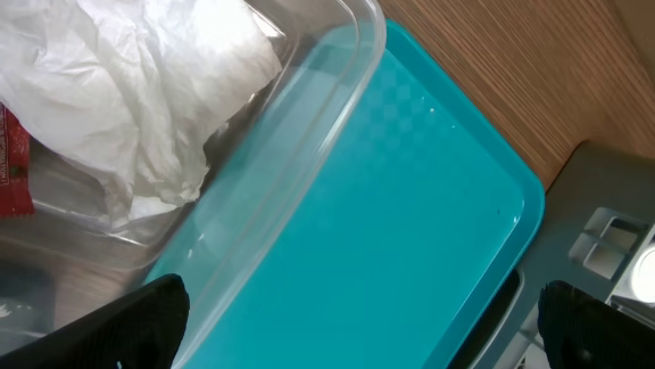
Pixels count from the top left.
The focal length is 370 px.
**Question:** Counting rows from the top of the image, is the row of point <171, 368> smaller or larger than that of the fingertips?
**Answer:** larger

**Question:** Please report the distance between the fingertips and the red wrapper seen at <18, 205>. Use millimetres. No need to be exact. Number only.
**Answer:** 162

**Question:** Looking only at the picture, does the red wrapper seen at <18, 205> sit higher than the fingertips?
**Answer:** yes

